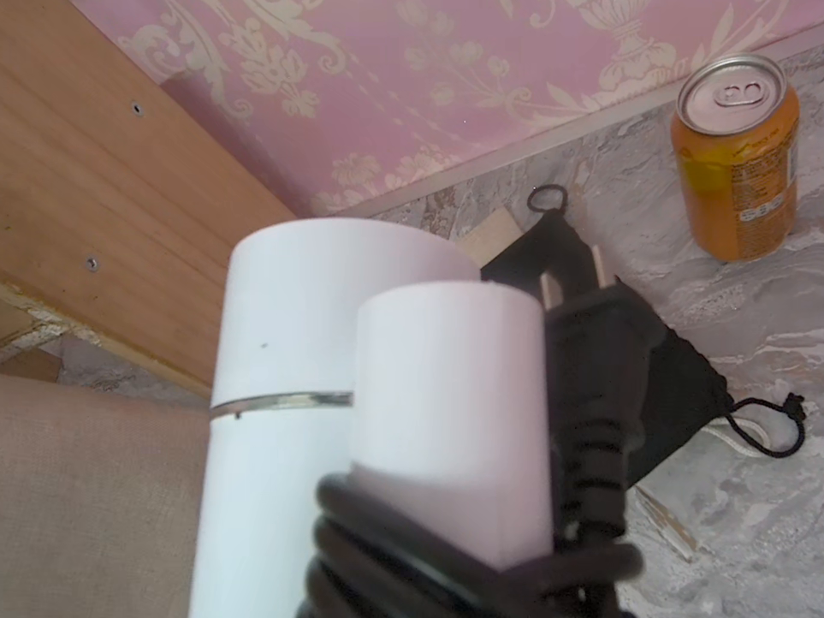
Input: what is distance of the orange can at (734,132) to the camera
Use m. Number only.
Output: 0.298
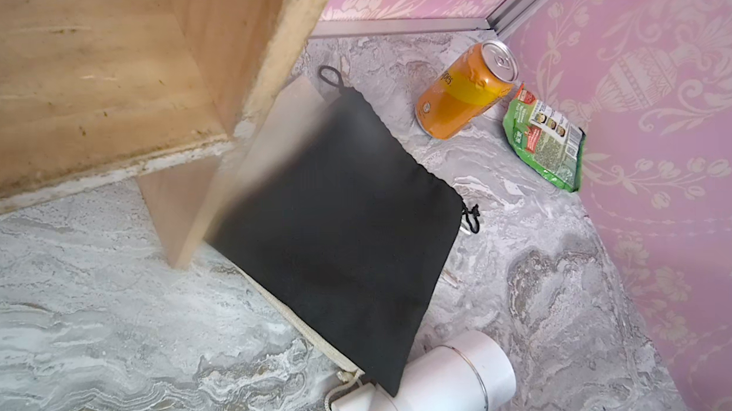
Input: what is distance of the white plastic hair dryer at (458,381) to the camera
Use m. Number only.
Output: 0.355
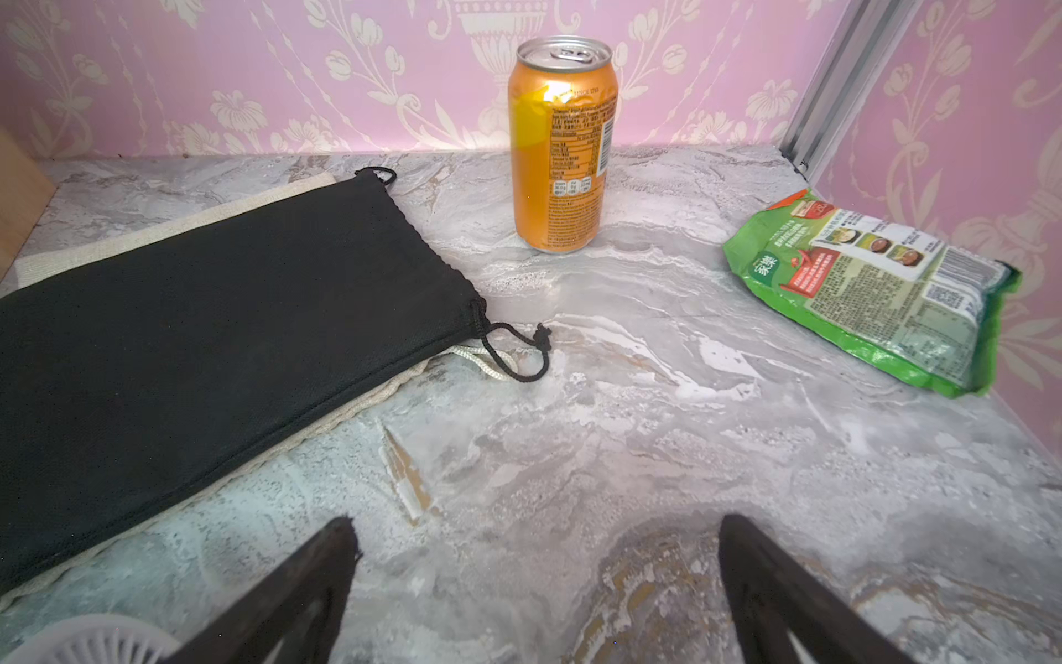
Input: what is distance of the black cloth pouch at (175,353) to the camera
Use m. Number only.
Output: 0.202
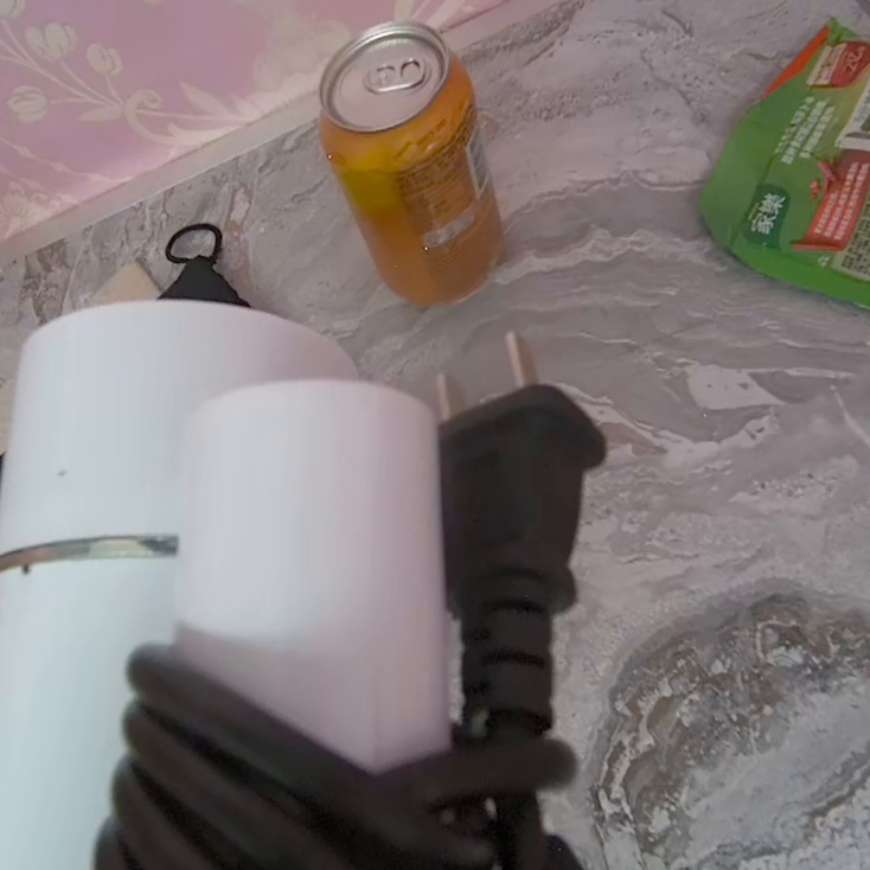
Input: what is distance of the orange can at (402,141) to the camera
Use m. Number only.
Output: 0.309
